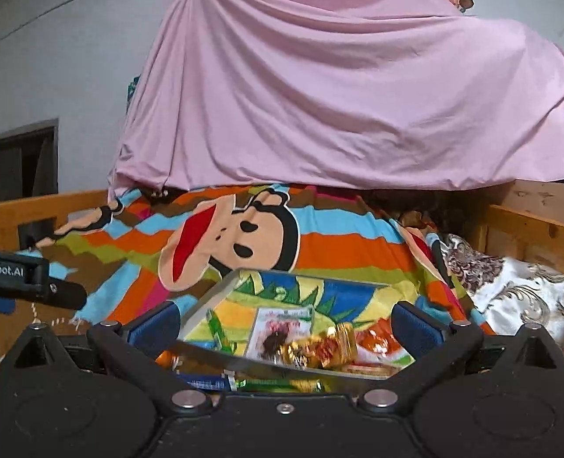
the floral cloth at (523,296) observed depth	14.8 inches.
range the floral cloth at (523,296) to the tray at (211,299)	19.8 inches.
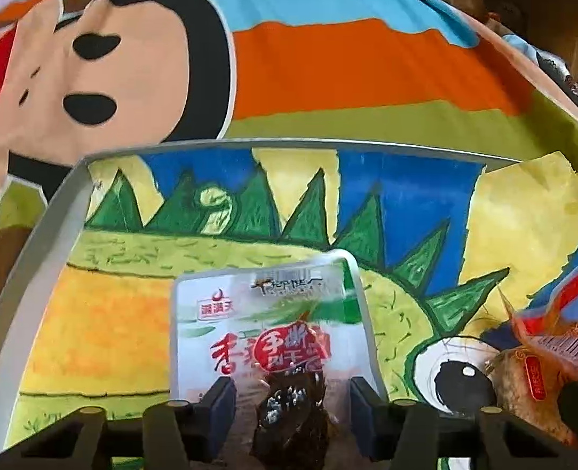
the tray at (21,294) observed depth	7.1 inches.
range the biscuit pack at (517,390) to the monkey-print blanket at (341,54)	10.4 inches.
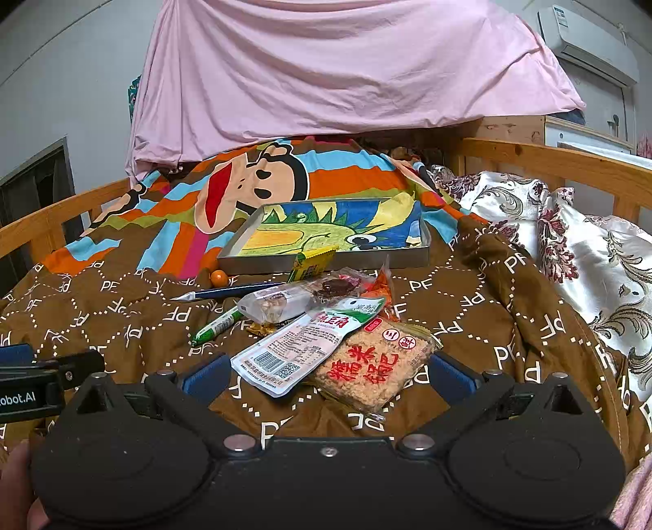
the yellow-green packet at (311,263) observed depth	14.3 inches.
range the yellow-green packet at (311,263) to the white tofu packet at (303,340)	4.1 inches.
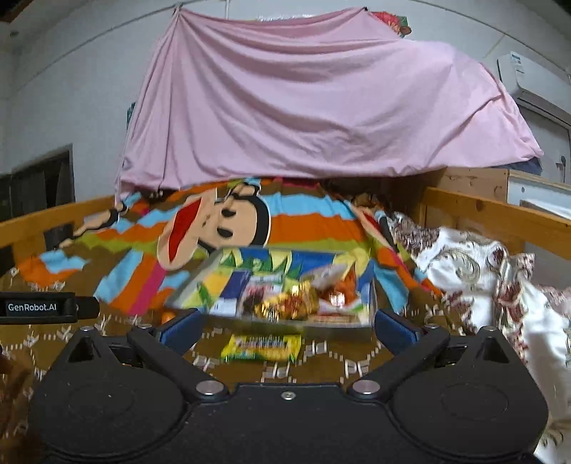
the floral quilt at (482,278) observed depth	13.9 inches.
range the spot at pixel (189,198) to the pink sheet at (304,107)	17.8 inches.
